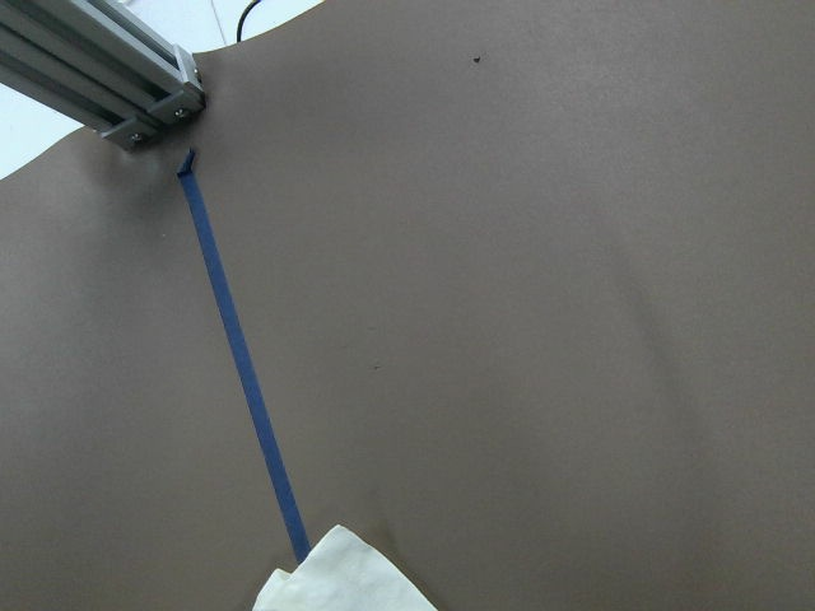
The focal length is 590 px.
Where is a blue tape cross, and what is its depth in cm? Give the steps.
Location: (284, 493)
Opposite edges: (184, 159), (302, 560)
Apparent size = √((302 - 184)² + (560 - 159)²) = 418 px
True size ≈ 24.6 cm
Depth = focal length · true size / apparent size = 590 · 24.6 / 418 = 34.7 cm
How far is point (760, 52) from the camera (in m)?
0.285
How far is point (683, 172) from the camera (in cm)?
29.0
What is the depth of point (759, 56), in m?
0.285
